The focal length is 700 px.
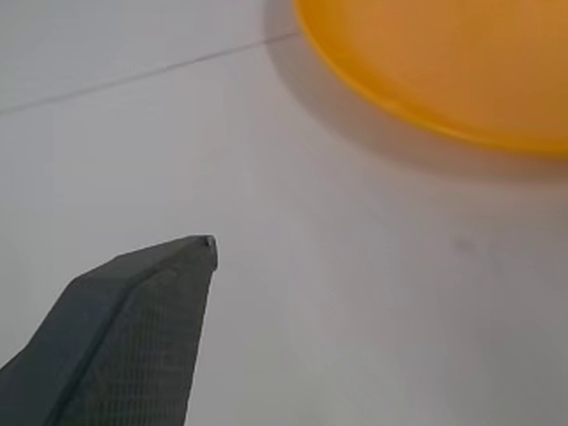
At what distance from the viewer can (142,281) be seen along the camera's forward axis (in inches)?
3.18

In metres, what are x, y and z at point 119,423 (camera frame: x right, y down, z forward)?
(-0.016, 0.021, 0.073)

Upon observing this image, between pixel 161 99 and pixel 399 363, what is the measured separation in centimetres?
14.4

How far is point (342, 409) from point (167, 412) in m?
0.120

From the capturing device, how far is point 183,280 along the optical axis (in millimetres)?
91

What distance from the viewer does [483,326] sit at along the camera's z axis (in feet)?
0.677

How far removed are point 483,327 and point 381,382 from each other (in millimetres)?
36

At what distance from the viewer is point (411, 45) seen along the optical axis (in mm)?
281

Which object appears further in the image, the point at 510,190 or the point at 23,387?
the point at 510,190

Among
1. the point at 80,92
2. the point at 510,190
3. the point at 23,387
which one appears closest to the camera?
the point at 23,387

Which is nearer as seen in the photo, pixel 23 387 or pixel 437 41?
pixel 23 387

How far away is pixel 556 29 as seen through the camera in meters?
0.281

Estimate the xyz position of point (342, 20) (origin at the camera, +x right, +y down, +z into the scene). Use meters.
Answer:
(0.025, -0.080, 0.290)

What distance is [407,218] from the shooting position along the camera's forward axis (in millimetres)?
235

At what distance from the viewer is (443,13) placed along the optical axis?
0.960 feet

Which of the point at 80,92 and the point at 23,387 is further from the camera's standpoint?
the point at 80,92

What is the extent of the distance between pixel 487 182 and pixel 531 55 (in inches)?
2.71

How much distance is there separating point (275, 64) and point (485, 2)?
0.096 m

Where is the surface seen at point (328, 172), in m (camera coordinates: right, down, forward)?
(0.016, -0.015, 0.251)

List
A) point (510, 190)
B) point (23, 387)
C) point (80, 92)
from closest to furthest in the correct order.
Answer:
point (23, 387)
point (510, 190)
point (80, 92)

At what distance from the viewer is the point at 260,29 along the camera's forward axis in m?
0.305

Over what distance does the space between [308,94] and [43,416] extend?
22.5cm

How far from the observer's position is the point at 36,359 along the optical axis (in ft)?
0.230
